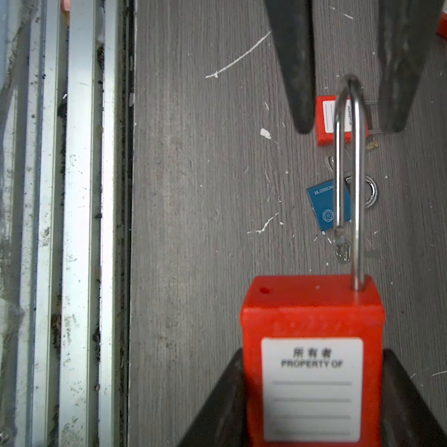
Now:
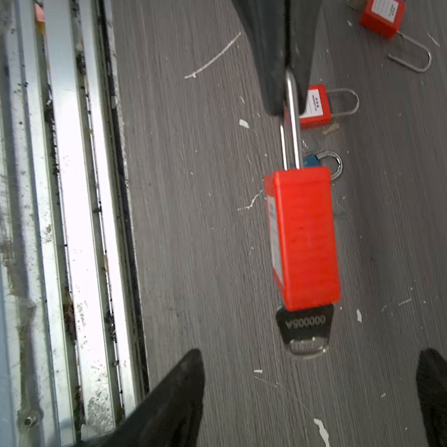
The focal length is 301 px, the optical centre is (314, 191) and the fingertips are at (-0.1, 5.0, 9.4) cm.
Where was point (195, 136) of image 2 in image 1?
[209, 144]
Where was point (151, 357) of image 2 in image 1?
[134, 389]
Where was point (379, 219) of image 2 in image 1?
[417, 264]
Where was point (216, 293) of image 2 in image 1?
[213, 327]
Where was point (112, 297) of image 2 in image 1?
[102, 314]
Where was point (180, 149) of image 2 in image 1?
[191, 157]
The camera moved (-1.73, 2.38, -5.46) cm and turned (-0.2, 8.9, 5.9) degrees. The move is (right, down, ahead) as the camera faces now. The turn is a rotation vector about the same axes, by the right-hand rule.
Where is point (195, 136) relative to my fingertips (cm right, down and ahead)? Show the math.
Match in image 1: (209, 144)
Lens distortion: small
Corrected for the turn = (209, 144) rotated by (0.2, -8.9, -5.9) degrees = (148, 154)
Parallax in x = 148 − 195 = -47 px
Pixels from centre = 148 − 314 = -166 px
Depth = (focal length × move right − pixels from centre × move ahead) / parallax = (301 × (-1.73) − (-166) × (-5.46)) / (-47) = (-520.73 − 906.36) / (-47) = -1427.09 / (-47) = 30.4 cm
Right of the camera ≈ -12.0 cm
Down from the camera ≈ -5.2 cm
Offset = (right, down, depth) − fingertips = (-12.0, -5.2, 30.4) − (-0.1, 5.0, 9.4) = (-11.9, -10.2, 21.0) cm
Between the fingers? no
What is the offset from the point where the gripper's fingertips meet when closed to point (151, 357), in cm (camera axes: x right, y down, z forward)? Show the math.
Match in image 1: (134, 389)
Lens distortion: small
Corrected for the turn = (134, 389) rotated by (0.2, -8.9, -5.9) degrees = (89, 431)
Parallax in y = 431 − 357 = 74 px
Pixels from centre = 431 − 191 = 240 px
Depth = (focal length × move down − pixels from centre × move ahead) / parallax = (301 × 2.38 − 240 × (-5.46)) / 74 = (716.38 − (-1310.4)) / 74 = 2026.78 / 74 = 27.4 cm
Right of the camera ≈ -14.8 cm
Down from the camera ≈ 14.1 cm
Offset = (right, down, depth) − fingertips = (-14.8, 14.1, 27.4) − (-0.1, 5.0, 9.4) = (-14.7, 9.1, 18.0) cm
Between the fingers? no
